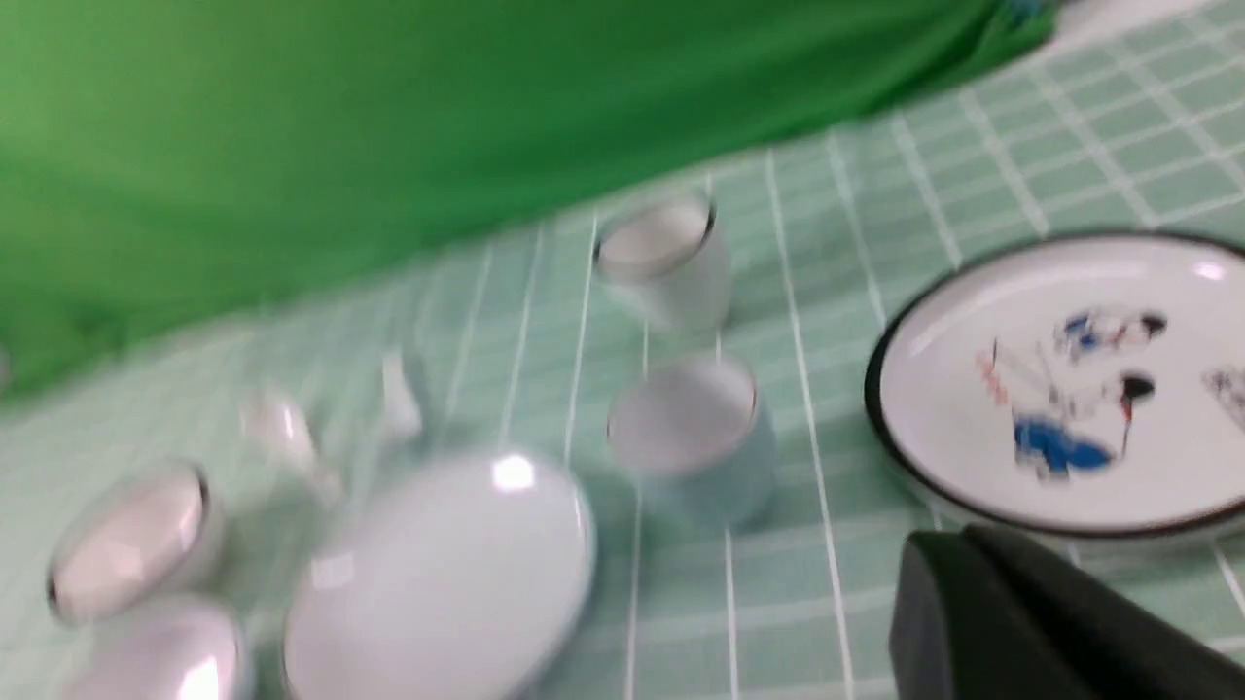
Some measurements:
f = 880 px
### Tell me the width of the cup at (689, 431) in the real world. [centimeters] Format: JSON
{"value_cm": 6.8}

